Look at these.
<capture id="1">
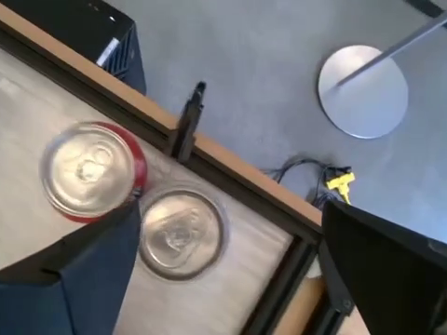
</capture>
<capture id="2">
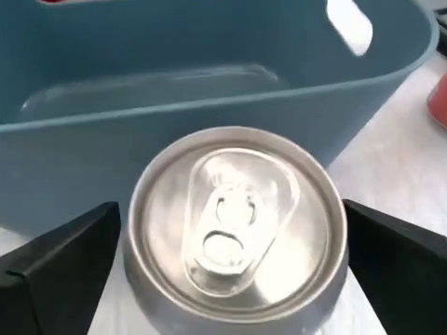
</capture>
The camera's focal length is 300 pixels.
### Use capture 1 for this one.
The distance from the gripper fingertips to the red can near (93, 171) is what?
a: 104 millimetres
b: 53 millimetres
a

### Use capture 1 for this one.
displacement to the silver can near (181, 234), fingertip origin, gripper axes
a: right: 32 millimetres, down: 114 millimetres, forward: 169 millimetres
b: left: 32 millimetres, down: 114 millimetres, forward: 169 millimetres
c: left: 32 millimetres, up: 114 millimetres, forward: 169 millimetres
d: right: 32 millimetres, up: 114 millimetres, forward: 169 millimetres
b

